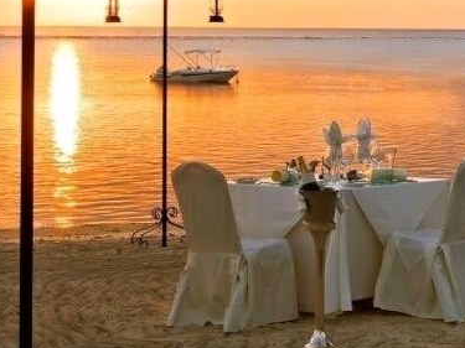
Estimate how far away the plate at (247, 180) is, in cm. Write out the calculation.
Opposite edges: (235, 180), (259, 180)
True span ≈ 14.1 cm
Span in the image = 259 - 235 = 24 px
Focal length ≈ 1310 px
Distance = focal length · true span / span in the image = 1310 · 14.1 / 24 = 769.6 cm
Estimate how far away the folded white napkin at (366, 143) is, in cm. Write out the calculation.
Opposite edges: (364, 119), (366, 161)
True span ≈ 25.3 cm
Span in the image = √((366 - 364)² + (161 - 119)²) = 42 px
Distance = focal length · true span / span in the image = 1310 · 25.3 / 42 = 789.1 cm
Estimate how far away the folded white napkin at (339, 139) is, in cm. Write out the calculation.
Opposite edges: (335, 120), (335, 162)
True span ≈ 24.6 cm
Span in the image = 162 - 120 = 42 px
Distance = focal length · true span / span in the image = 1310 · 24.6 / 42 = 767.3 cm
